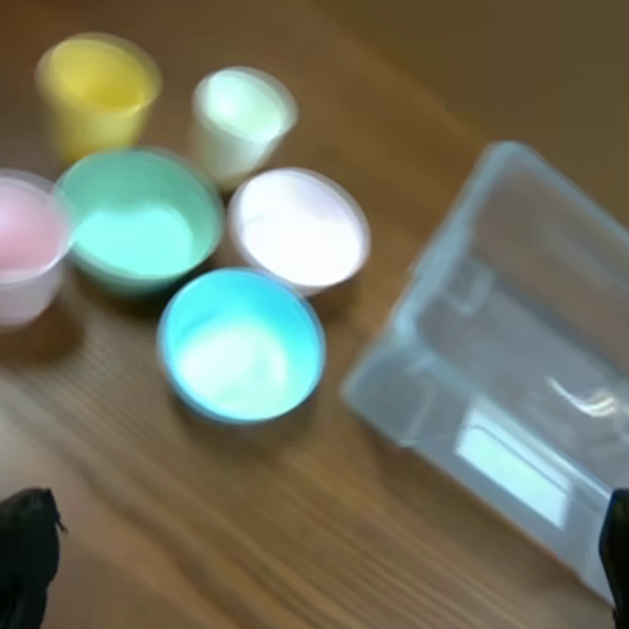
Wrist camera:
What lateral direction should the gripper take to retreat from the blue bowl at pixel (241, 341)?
right
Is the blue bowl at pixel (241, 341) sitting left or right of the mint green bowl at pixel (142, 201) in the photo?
right
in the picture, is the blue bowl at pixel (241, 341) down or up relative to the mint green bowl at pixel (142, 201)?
down
